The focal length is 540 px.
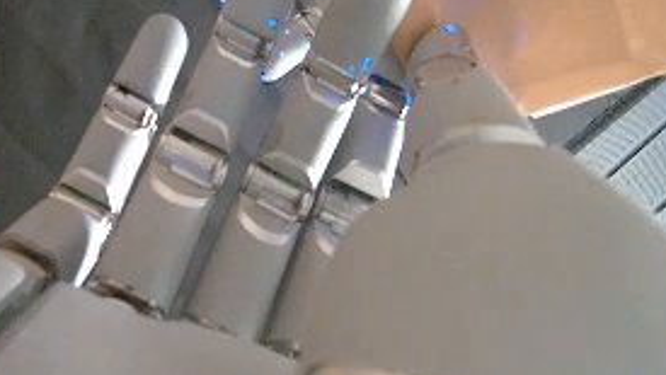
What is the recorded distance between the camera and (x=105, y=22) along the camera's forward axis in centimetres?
60.8

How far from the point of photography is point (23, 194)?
0.62 meters

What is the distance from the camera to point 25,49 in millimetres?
576

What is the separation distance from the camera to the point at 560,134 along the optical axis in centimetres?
97.5
